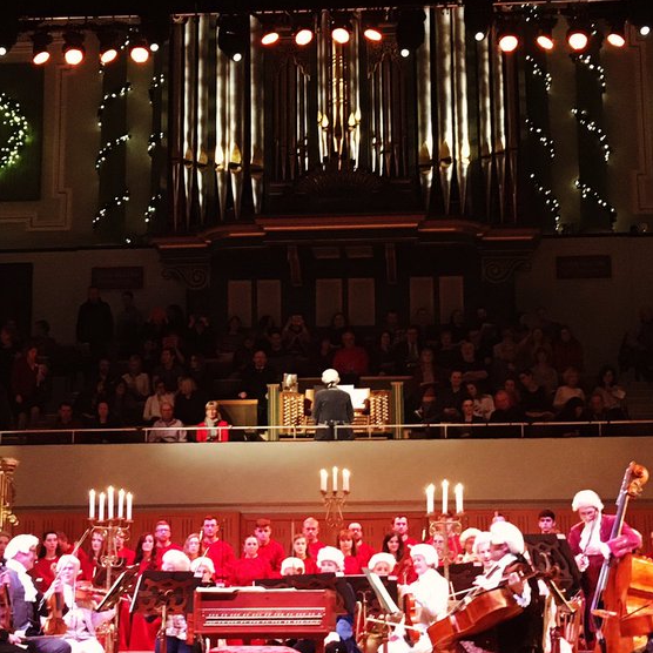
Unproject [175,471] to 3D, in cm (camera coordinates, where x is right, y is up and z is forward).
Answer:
(-184, -177, 1815)

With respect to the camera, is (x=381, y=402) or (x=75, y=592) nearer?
(x=75, y=592)

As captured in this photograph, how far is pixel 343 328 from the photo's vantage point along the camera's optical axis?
2031cm

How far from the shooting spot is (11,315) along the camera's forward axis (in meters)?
22.3

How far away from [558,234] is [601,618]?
10749 mm

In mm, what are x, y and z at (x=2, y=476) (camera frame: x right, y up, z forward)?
(-3538, -1636, 16217)

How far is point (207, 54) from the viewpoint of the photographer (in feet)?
68.1

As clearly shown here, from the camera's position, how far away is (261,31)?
1961 cm

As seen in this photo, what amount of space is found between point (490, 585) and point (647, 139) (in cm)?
1277

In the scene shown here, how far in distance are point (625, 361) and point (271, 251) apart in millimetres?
5269

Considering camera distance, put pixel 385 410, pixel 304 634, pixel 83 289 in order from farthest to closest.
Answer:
pixel 83 289 → pixel 385 410 → pixel 304 634

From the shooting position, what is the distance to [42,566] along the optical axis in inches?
598

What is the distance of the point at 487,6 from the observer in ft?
43.8

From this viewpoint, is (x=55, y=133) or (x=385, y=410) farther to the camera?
(x=55, y=133)

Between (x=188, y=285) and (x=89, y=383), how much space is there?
2096 millimetres

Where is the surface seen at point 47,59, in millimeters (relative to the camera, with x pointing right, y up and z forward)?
(-2626, 2515, 13899)

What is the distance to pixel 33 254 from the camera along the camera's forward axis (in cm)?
2246

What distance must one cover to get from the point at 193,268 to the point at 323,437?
4.49 meters

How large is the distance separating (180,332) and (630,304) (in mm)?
6570

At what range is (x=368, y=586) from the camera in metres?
12.2

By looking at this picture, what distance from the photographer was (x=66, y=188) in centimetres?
2279

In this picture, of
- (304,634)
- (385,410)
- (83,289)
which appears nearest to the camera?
(304,634)
